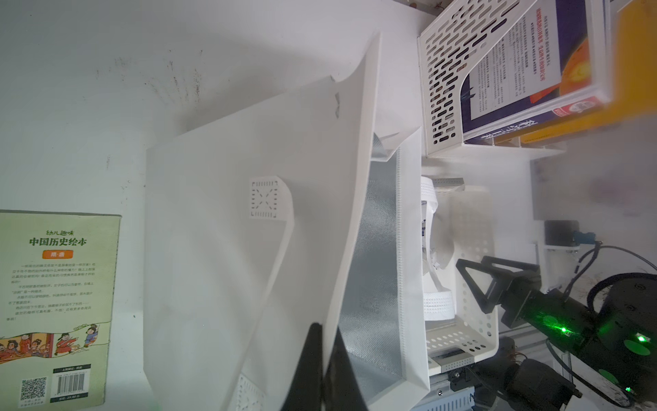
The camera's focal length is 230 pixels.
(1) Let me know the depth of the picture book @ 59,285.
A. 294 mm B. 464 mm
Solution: A
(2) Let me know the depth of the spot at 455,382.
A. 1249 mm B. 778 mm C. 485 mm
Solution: C
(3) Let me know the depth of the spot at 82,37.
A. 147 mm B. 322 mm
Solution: B
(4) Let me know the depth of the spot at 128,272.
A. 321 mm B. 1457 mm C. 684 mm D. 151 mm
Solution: A
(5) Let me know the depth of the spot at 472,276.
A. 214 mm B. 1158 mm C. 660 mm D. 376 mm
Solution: D
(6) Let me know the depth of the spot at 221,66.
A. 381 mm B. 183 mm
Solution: A
